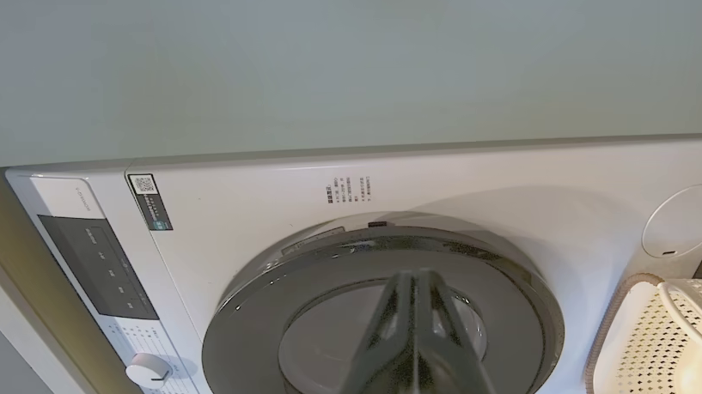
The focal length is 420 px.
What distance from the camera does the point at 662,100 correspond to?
0.388m

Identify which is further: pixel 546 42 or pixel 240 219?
pixel 240 219

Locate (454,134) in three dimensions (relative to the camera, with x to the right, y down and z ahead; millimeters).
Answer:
(102, -62, 410)

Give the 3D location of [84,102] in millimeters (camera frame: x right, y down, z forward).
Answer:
(-224, -79, 396)

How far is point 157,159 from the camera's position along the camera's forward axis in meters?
0.431

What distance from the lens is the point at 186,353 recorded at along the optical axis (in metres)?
0.570

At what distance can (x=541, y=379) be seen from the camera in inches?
22.40

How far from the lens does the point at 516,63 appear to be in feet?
1.228

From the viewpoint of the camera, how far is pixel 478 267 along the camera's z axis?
45.0 cm

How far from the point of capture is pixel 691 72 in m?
0.373

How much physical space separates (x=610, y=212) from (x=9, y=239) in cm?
69.6

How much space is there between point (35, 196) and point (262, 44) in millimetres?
280

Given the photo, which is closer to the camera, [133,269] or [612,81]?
[612,81]

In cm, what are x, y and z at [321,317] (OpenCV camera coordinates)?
(-3.7, 15.4, 53.9)

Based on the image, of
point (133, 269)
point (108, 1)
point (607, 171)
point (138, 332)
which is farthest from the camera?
point (138, 332)

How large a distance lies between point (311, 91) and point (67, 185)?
25.5 centimetres

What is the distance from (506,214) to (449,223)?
6.6 cm

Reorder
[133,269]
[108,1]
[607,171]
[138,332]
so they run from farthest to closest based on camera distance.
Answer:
[138,332]
[133,269]
[607,171]
[108,1]

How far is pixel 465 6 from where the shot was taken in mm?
354

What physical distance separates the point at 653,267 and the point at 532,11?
386mm

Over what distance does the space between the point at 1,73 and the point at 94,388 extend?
1.542 ft

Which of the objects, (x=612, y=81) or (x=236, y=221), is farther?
(x=236, y=221)

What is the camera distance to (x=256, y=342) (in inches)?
21.27
